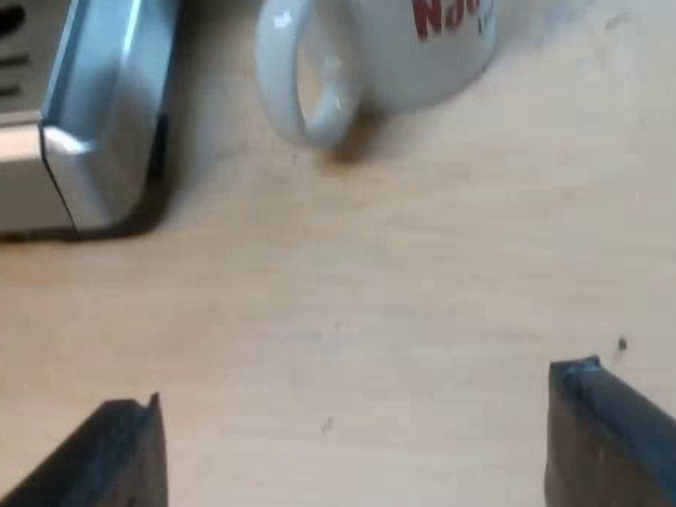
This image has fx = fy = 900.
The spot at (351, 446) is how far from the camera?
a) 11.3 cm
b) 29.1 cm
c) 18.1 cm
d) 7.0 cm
b
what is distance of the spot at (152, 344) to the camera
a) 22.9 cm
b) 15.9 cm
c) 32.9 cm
c
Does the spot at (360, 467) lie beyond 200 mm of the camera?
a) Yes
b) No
a
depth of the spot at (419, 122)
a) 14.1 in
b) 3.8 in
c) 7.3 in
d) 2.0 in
a
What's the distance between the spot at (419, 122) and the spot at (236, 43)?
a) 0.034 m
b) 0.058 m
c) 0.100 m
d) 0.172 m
c
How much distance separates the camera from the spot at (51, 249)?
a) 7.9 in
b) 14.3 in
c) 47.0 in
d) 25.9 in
b
